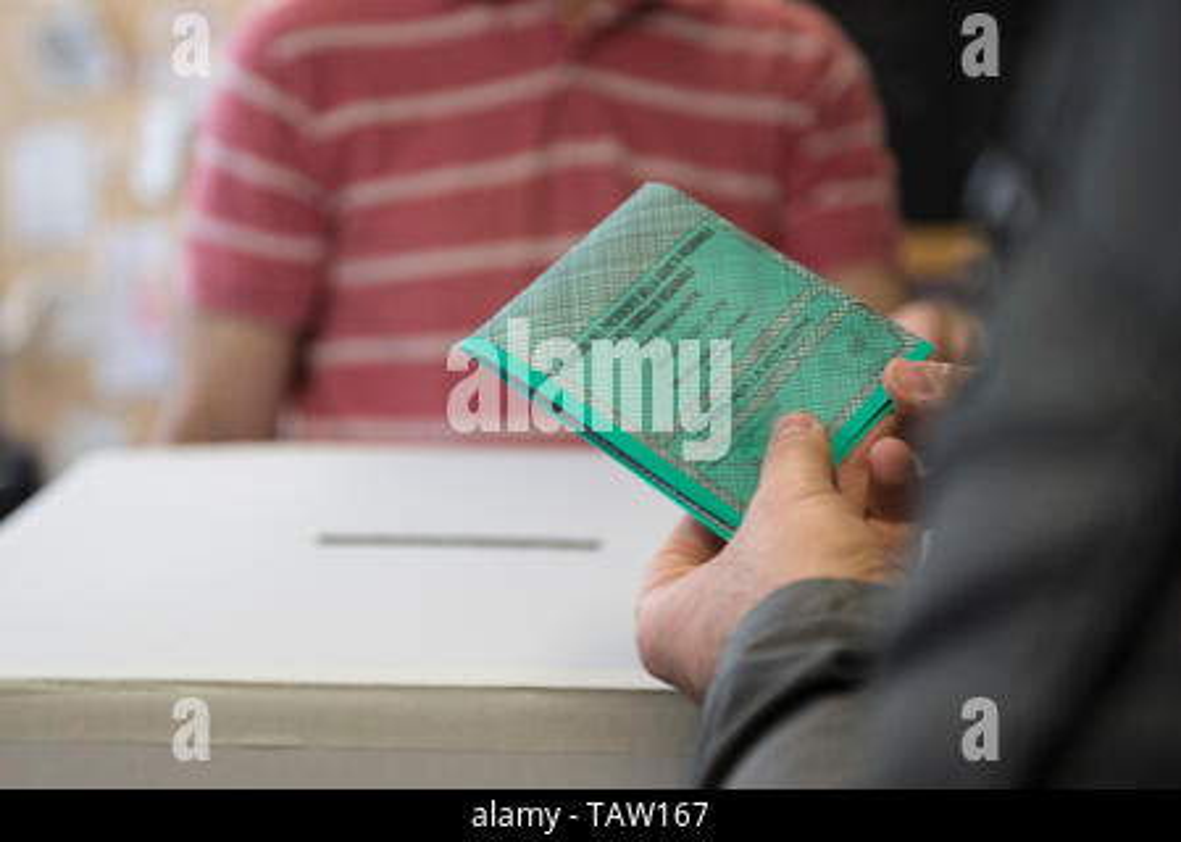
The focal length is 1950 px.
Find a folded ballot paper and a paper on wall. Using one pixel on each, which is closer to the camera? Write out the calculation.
Folded ballot paper: at (690, 348), depth ≈ 86.1 cm
Paper on wall: at (132, 309), depth ≈ 271.2 cm
Compare the depths: 86.1 < 271.2
Closer: folded ballot paper
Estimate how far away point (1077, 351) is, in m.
0.61
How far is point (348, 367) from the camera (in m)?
1.59
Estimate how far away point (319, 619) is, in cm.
92.7
